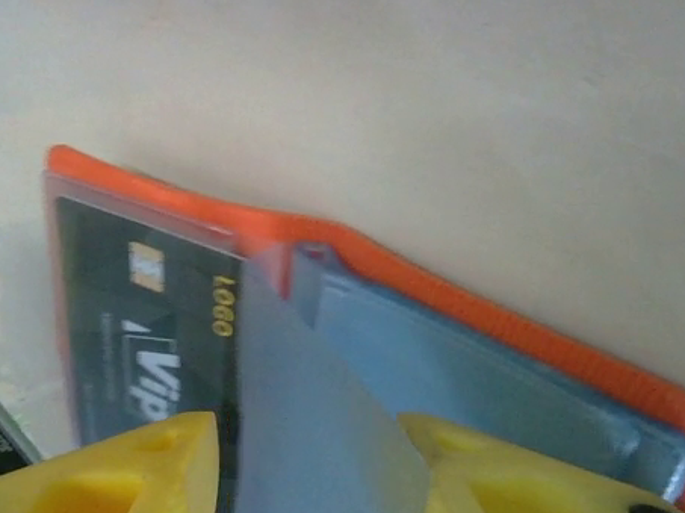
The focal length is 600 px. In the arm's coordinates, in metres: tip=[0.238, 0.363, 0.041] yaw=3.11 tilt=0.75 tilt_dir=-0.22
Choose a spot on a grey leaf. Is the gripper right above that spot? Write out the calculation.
Grey leaf: pixel (315, 371)
Spot straight below the gripper: (383, 382)
Error right in the image ≈ -0.014 m
Error up in the image ≈ -0.003 m
Image right, in the arm's axes = (cos(yaw), sin(yaw)) = (cos(3.11), sin(3.11)) = (-1.000, 0.032)
Image up, in the arm's axes = (-sin(yaw), cos(yaw)) = (-0.032, -1.000)
Move = error right * image right + error up * image up = -0.014 * (-1.000, 0.032) + (-0.003) * (-0.032, -1.000) = (0.014, 0.003) m
Goal = tip + move = (0.238, 0.363) + (0.014, 0.003) = (0.252, 0.366) m
Distance to move = sqrt(0.014^2 + 0.003^2) = 0.014 m
Lined up (within 0.02 m)? 0.014 < 0.02, so yes
